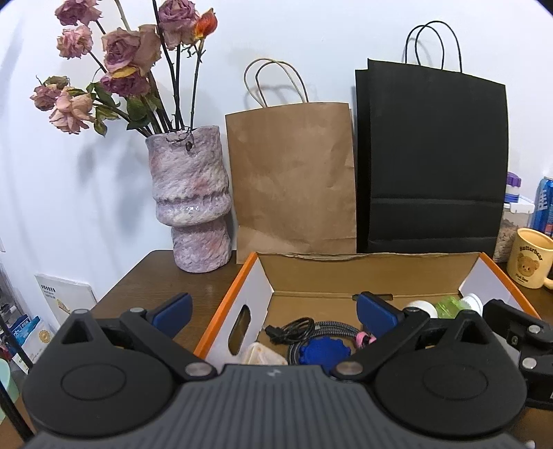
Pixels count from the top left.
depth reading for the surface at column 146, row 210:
0.53 meters
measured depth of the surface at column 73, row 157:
0.50 meters
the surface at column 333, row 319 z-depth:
0.31 meters
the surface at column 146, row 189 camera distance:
0.51 meters
